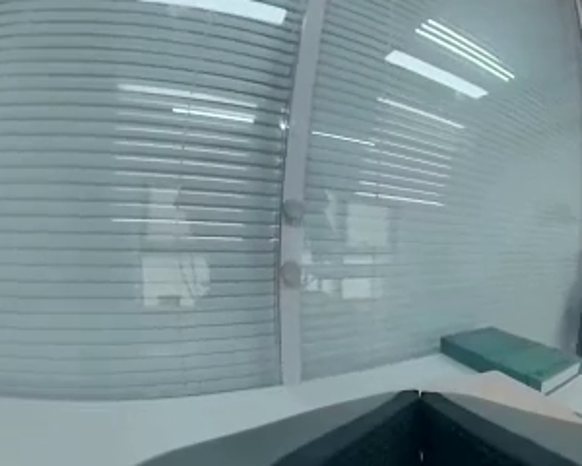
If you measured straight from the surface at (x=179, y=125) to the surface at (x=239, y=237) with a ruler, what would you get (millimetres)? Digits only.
192
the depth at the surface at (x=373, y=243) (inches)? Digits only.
21.1
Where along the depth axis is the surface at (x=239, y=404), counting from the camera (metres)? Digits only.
0.431
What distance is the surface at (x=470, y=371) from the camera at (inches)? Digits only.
17.2
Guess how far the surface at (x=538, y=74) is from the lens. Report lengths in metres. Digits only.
0.638
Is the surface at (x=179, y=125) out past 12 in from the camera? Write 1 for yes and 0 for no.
1
